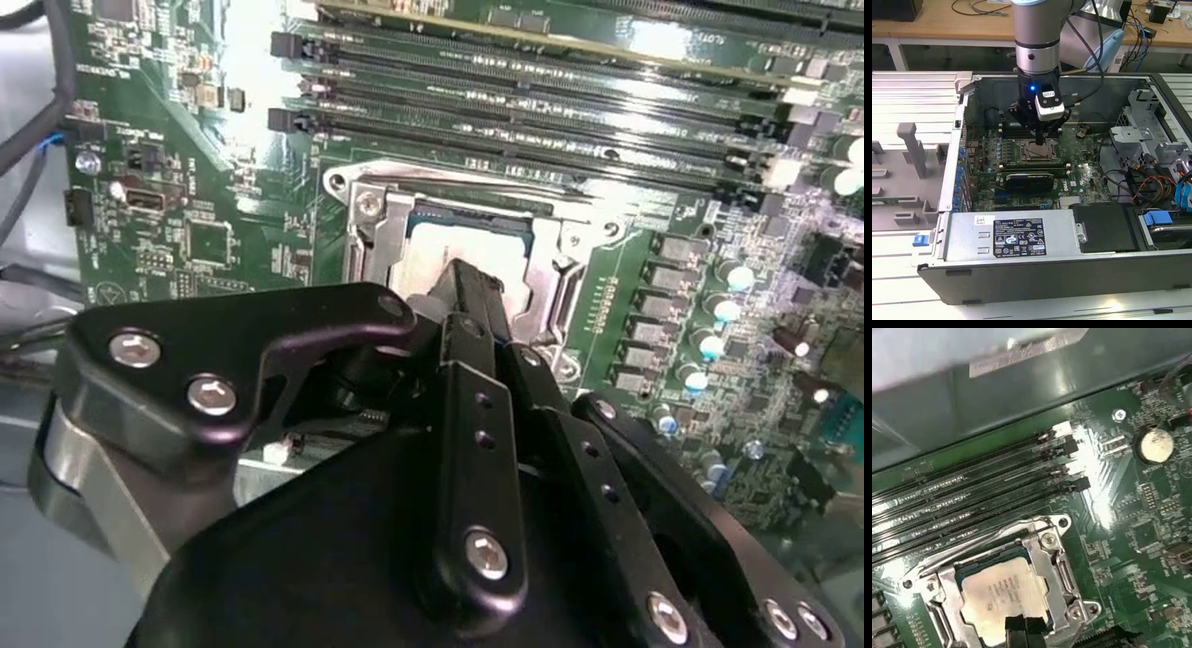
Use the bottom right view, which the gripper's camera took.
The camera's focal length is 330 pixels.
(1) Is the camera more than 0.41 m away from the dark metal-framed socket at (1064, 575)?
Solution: no
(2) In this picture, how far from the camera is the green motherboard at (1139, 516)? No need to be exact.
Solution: 0.21 m
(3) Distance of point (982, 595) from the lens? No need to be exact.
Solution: 0.18 m
